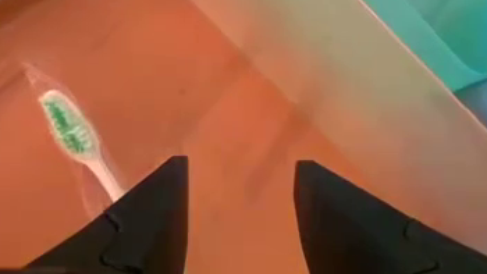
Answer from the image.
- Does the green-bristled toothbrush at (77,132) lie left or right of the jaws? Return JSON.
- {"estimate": "left"}
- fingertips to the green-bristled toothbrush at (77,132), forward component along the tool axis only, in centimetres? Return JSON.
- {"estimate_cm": 7.4}
